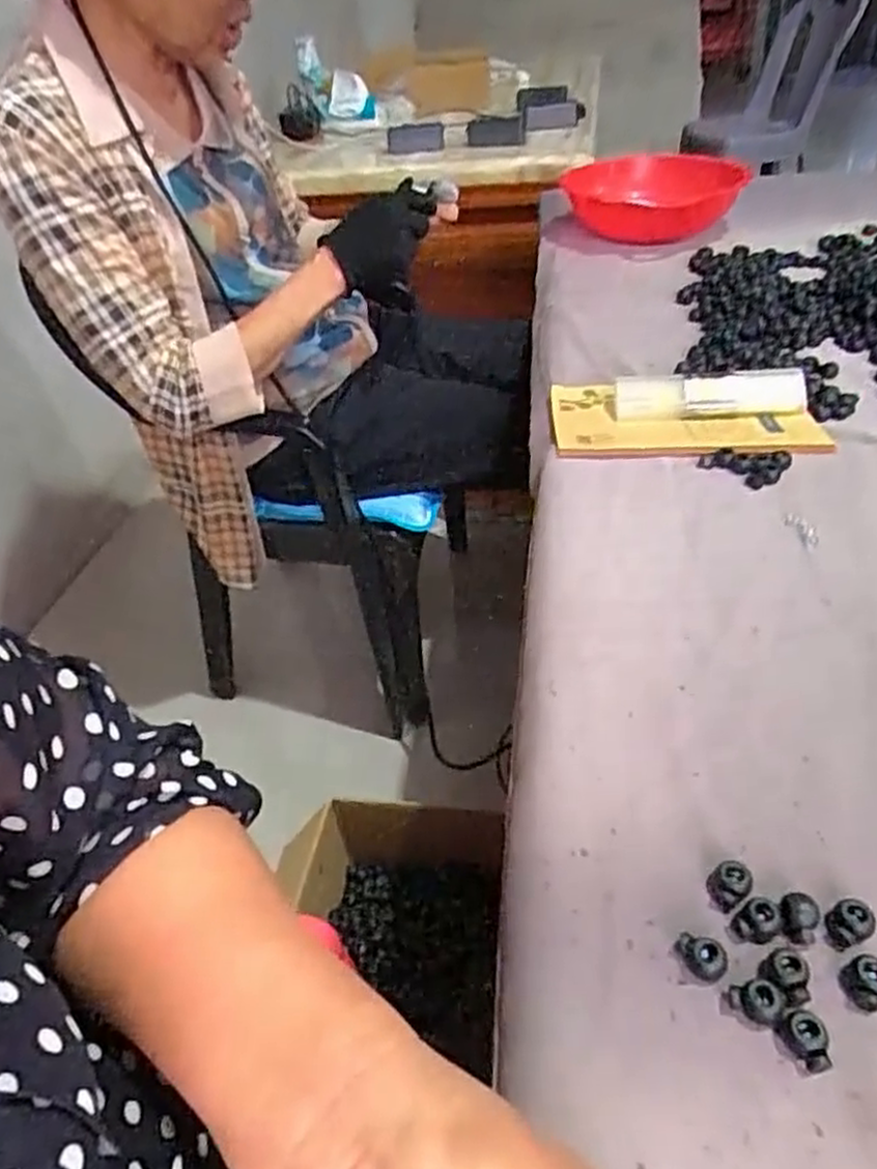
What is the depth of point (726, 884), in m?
0.331
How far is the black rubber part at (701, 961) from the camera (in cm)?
31.7
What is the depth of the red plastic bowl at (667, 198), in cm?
112.6
